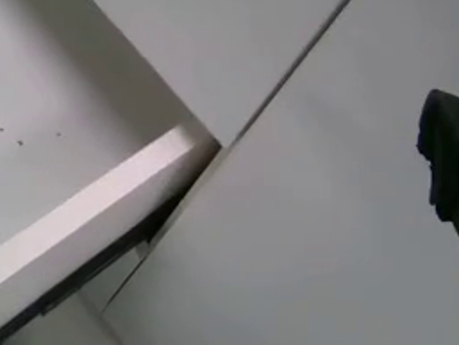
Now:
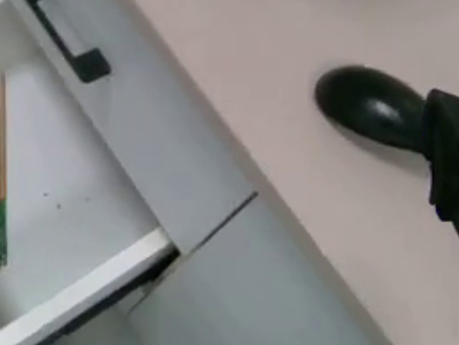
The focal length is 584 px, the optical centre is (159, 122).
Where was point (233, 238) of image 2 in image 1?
[362, 21]
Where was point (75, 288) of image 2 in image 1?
[65, 212]
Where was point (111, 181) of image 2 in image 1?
[91, 103]
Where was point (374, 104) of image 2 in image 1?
out of view
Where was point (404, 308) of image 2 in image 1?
out of view
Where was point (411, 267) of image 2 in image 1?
out of view
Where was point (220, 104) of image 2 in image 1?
out of view
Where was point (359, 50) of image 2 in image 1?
out of view
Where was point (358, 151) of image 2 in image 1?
out of view
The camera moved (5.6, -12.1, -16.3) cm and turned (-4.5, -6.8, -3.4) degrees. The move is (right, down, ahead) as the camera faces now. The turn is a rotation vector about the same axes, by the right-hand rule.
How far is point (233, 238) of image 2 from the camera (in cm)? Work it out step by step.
Same point in image 1: (362, 21)
Lens distortion: small
With the camera's turn undone = (362, 21) rotated by (4.5, 6.8, 3.4) degrees = (455, -18)
Disparity in y = -18 - 238 = -256 px
Pixels from centre = -18 - 122 = -140 px
Depth = (focal length × move down - pixels from centre × move ahead) / disparity = (584 × (-12.1) - (-140) × (-16.3)) / (-256) = (-7066.4 - 2282) / (-256) = -9348.4 / (-256) = 36.5 cm
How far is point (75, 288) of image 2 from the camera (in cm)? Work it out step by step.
Same point in image 1: (65, 212)
Lens distortion: small
With the camera's turn undone = (65, 212) rotated by (4.5, 6.8, 3.4) degrees = (132, 161)
Disparity in y = 161 - 288 = -127 px
Pixels from centre = 161 - 122 = 39 px
Depth = (focal length × move down - pixels from centre × move ahead) / disparity = (584 × (-12.1) - 39 × (-16.3)) / (-127) = (-7066.4 - (-635.7)) / (-127) = -6430.7 / (-127) = 50.6 cm
